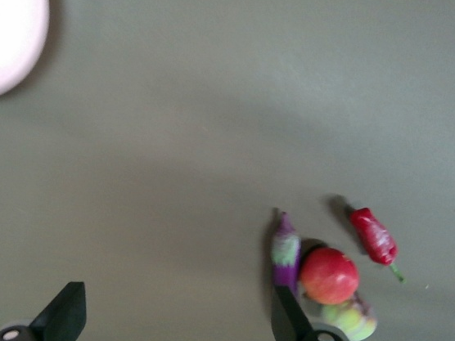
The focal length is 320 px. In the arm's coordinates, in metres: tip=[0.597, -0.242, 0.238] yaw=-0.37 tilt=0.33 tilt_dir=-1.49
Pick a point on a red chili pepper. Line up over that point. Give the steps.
Red chili pepper: at (379, 242)
Where the gripper would land: (159, 159)
Error right in the image ~ 0.298 m
Error up in the image ~ -0.132 m
Image right, in the arm's axes = (cos(yaw), sin(yaw)) = (cos(-0.37), sin(-0.37)) = (0.932, -0.362)
Image up, in the arm's axes = (-sin(yaw), cos(yaw)) = (0.362, 0.932)
Move = error right * image right + error up * image up = 0.298 * (0.932, -0.362) + (-0.132) * (0.362, 0.932) = (0.230, -0.231) m
New position = tip + move = (0.597, -0.242) + (0.230, -0.231) = (0.827, -0.473) m
Distance to move = sqrt(0.230**2 + (-0.231)**2) = 0.326 m
Lined up before the move (within 0.02 m)? 0.326 >= 0.02, so no
